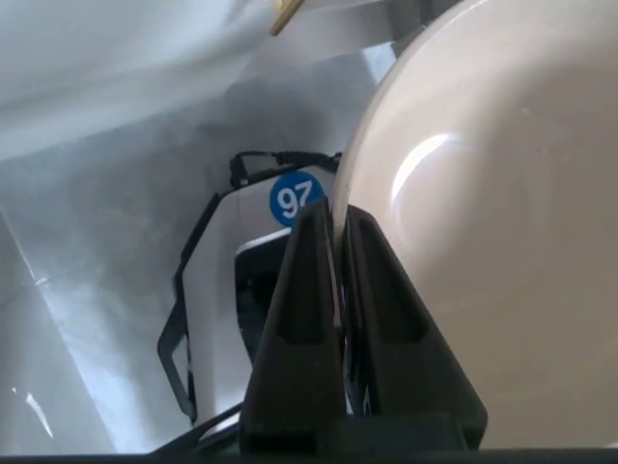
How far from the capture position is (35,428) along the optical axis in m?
0.569

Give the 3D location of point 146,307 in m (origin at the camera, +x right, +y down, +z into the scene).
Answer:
(-0.340, 0.157, 0.854)

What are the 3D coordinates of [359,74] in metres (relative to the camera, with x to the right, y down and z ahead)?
(0.116, -0.365, 0.976)

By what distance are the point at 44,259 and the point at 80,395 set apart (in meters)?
0.267

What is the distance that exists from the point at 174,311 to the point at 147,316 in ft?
0.743

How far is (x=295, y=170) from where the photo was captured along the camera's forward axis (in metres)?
0.684

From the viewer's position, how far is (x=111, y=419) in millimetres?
844

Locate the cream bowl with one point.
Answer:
[537,219]

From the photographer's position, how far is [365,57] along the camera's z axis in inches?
38.40

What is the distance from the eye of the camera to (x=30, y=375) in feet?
2.030

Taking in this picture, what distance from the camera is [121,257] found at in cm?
82.5

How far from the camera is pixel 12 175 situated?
0.740 meters

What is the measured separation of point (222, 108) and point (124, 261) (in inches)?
14.51

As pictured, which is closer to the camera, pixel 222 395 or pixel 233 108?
pixel 222 395

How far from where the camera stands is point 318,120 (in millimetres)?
950

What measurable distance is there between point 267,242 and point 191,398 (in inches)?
11.27

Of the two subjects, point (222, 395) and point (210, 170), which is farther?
point (210, 170)
